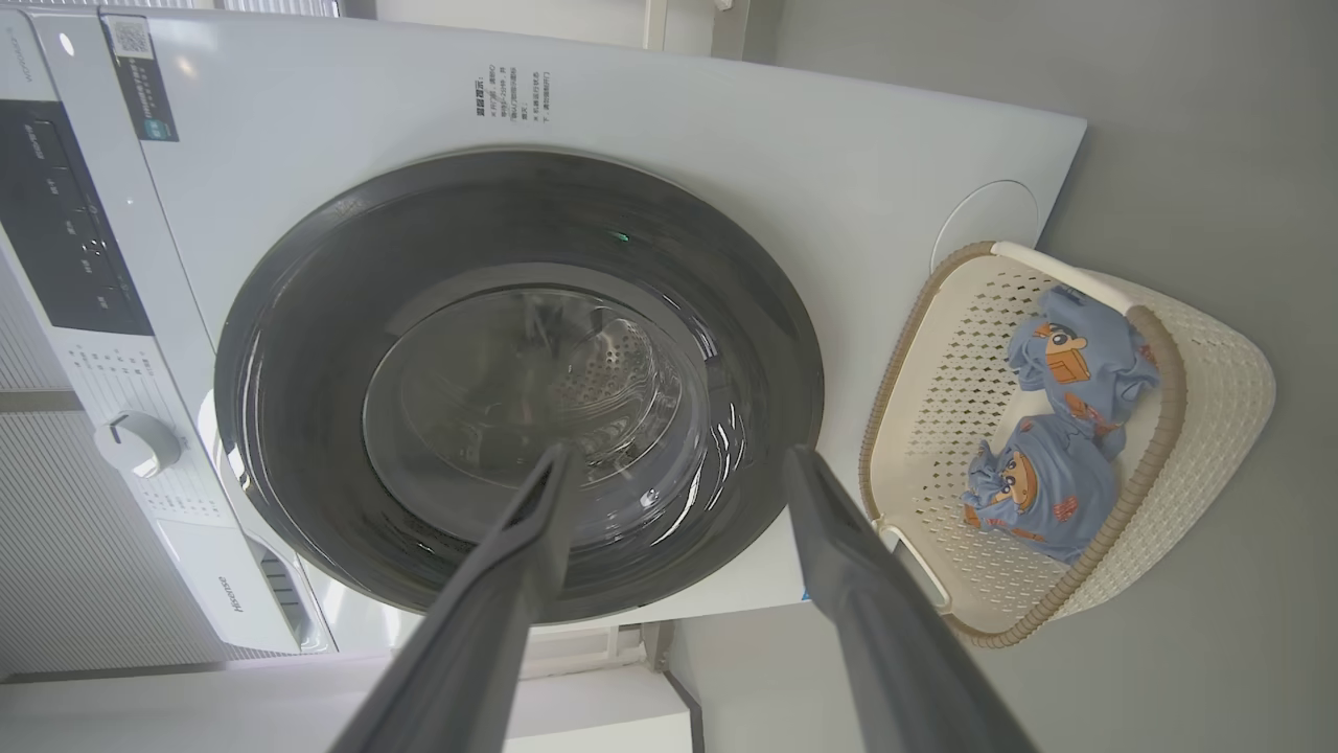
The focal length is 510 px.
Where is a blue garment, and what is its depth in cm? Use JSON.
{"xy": [1038, 495], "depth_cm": 40.2}
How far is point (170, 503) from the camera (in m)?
0.45
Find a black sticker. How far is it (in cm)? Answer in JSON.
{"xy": [128, 27], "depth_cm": 26.6}
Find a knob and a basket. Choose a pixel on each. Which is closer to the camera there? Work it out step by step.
Knob: pixel (137, 442), depth ≈ 39.1 cm
Basket: pixel (949, 404), depth ≈ 51.7 cm
Compare the depths: 39.1 < 51.7
Closer: knob
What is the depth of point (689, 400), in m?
0.51
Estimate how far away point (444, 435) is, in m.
0.47
